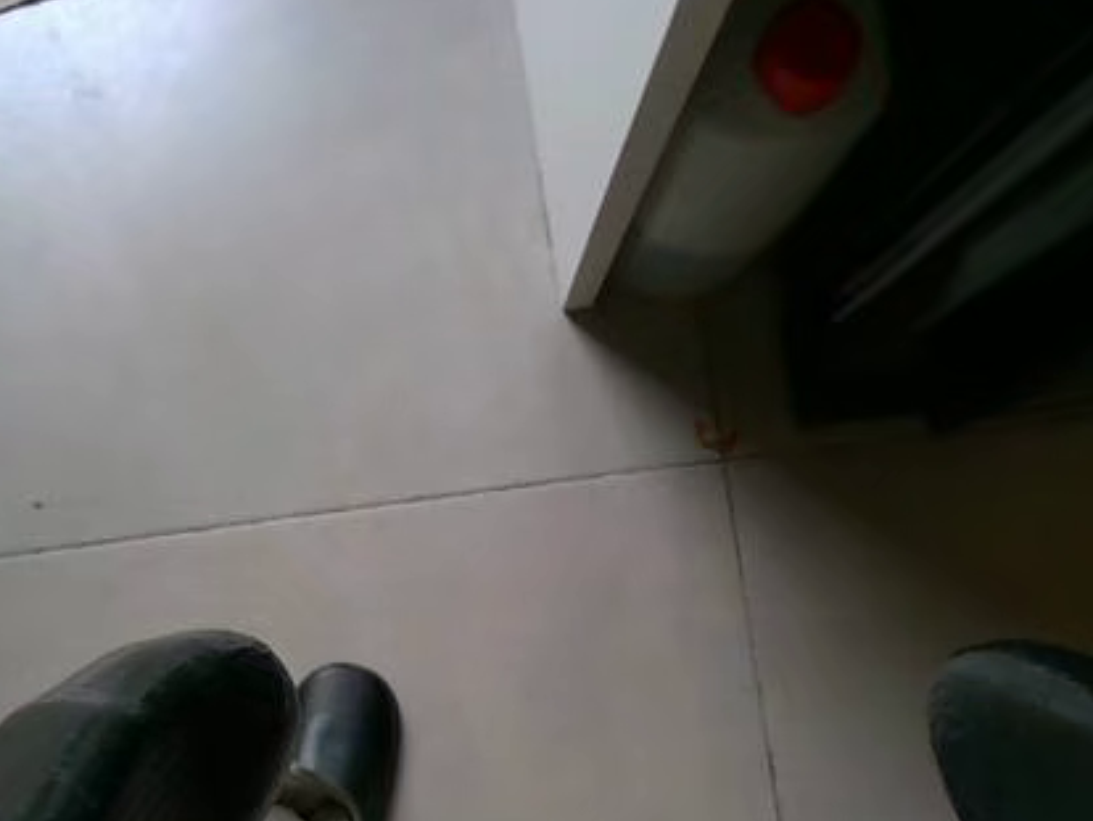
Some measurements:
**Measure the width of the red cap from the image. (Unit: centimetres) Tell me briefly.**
I'd estimate 4.6 cm.

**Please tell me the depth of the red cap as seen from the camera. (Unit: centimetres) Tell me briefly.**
I'd say 43.5 cm.

